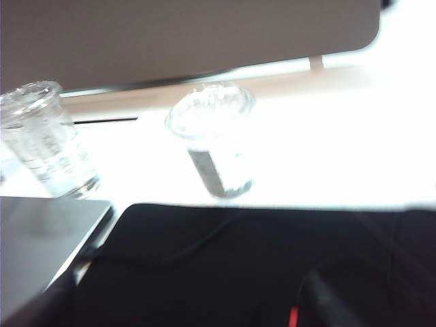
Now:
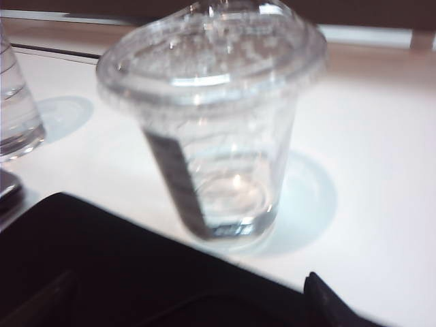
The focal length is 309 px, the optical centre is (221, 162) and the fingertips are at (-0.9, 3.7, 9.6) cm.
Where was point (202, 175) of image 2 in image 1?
[219, 164]
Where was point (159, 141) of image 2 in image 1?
[197, 153]
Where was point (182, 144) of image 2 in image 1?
[209, 152]
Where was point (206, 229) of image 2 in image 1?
[224, 192]
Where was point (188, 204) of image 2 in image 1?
[214, 180]
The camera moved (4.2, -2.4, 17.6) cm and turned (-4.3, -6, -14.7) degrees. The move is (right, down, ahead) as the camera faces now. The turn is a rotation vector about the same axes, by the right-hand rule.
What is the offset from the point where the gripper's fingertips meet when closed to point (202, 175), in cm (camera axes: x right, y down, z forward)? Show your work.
In image 1: (219, 164)
Lens distortion: small
With the camera's turn undone = (219, 164) rotated by (4.3, 6, 14.7) degrees = (254, 145)
Shift in x = 254 − 202 = 52 px
Pixels from centre = 254 − 221 = 33 px
Depth = (focal length × move right − pixels from centre × move ahead) ÷ shift = (309 × 4.2 − 33 × 17.6) ÷ 52 = (1297.8 − 580.8) ÷ 52 = 717 ÷ 52 = 13.8 cm
Right of the camera = (x − centre x) × depth ÷ focal length = (202 − 221) × 13.8 ÷ 309 = -0.8 cm
Down from the camera = (y − centre y) × depth ÷ focal length = (175 − 162) × 13.8 ÷ 309 = 0.6 cm
Offset = (right, down, depth) − fingertips = (-0.8, 0.6, 13.8) − (-0.9, 3.7, 9.6) = (0.1, -3.1, 4.2) cm
Between the fingers? no
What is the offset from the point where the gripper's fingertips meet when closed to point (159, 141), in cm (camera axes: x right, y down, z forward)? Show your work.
In image 1: (197, 153)
Lens distortion: small
With the camera's turn undone = (197, 153) rotated by (4.3, 6, 14.7) degrees = (235, 128)
Shift in x = 235 − 159 = 76 px
Pixels from centre = 235 − 221 = 14 px
Depth = (focal length × move right − pixels from centre × move ahead) ÷ shift = (309 × 4.2 − 14 × 17.6) ÷ 76 = (1297.8 − 246.4) ÷ 76 = 1051.4 ÷ 76 = 13.8 cm
Right of the camera = (x − centre x) × depth ÷ focal length = (159 − 221) × 13.8 ÷ 309 = -2.8 cm
Down from the camera = (y − centre y) × depth ÷ focal length = (141 − 162) × 13.8 ÷ 309 = -0.9 cm
Offset = (right, down, depth) − fingertips = (-2.8, -0.9, 13.8) − (-0.9, 3.7, 9.6) = (-1.9, -4.6, 4.2) cm
Between the fingers? no
